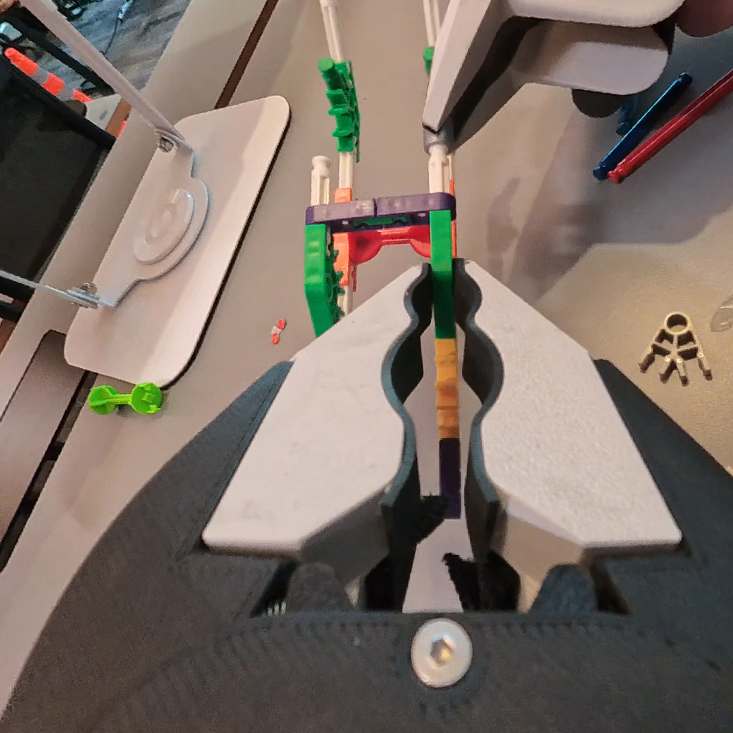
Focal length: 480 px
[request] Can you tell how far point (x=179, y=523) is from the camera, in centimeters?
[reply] 7.4 centimeters
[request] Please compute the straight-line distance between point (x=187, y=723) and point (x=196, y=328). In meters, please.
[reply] 0.294 meters
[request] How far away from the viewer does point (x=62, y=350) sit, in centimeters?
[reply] 43.3 centimeters
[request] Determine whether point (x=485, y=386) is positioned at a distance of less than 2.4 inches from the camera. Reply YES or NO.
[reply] NO
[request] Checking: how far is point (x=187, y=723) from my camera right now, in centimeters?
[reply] 5.2 centimeters
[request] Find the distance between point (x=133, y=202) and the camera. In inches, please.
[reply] 17.3 inches
